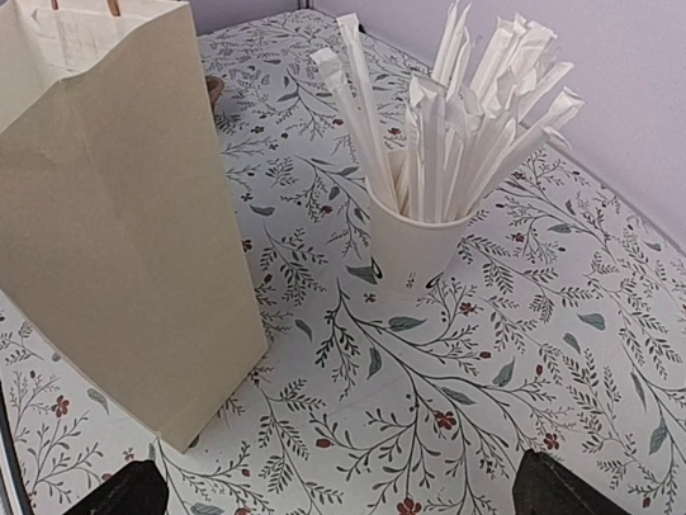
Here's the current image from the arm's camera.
Question: farther from camera: point (110, 350) or point (274, 348)?
Answer: point (274, 348)

Question: Quick one: depth of point (199, 481), in centimeters?
Answer: 27.0 centimetres

Question: What's the distance from my viewpoint to point (511, 417), in centimeters?
Answer: 30.7 centimetres

Question: Estimate how far from the lens point (53, 20) is. [centimeters]
Answer: 18.9 centimetres

Question: how far between point (110, 350) and point (274, 348)
[centimeters]
Answer: 17.6 centimetres

Question: depth of point (647, 164)
[centimeters]
Answer: 44.8 centimetres

Question: Estimate the camera's range to point (22, 188). [centimeters]
Answer: 10.5 centimetres

Question: Could you tell me how far apart point (511, 417) and point (22, 188) really are, in centimeters?
Answer: 34.0 centimetres

